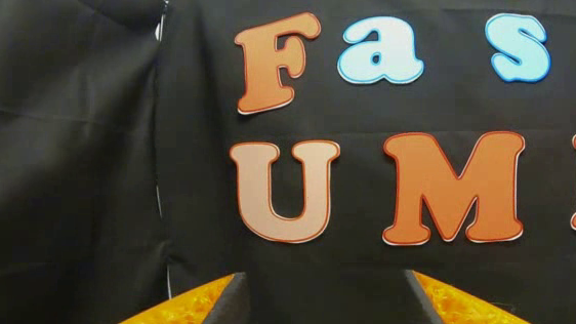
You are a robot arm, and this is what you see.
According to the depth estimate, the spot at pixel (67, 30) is 72.8 centimeters from the camera.
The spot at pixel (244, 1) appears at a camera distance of 108.7 centimeters.
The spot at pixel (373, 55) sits 86.4 centimeters from the camera.
